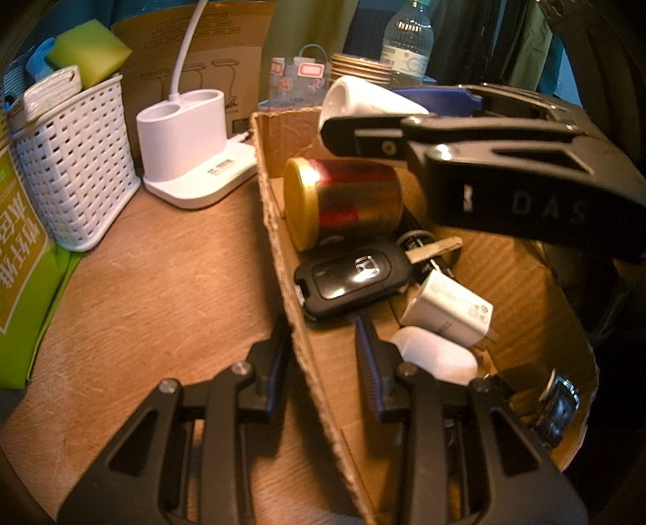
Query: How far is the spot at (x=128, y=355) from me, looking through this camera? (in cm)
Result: 9.9 cm
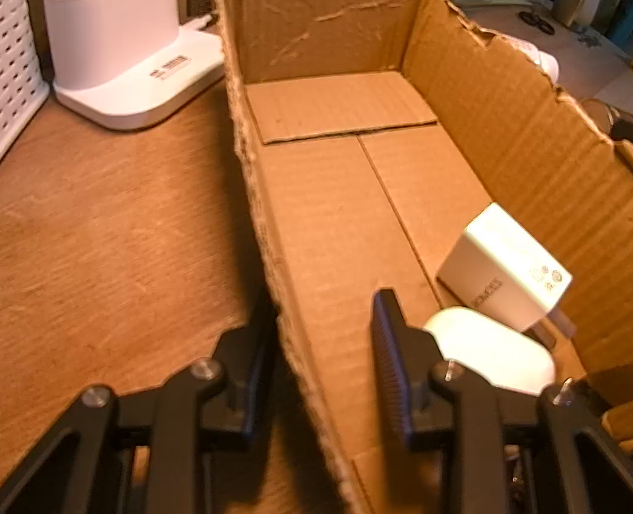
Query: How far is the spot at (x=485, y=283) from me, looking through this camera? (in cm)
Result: 12.0 cm
